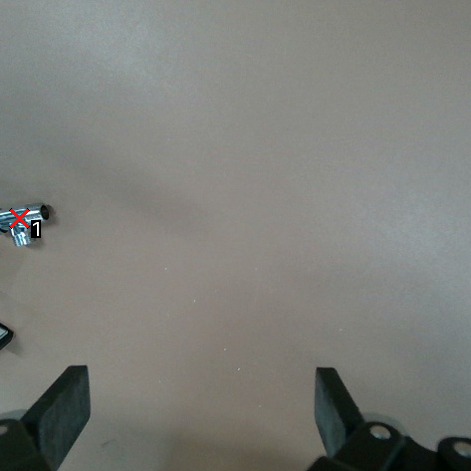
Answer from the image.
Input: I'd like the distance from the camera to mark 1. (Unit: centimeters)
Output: 36.1 cm
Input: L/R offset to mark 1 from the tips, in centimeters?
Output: left by 18.4 cm
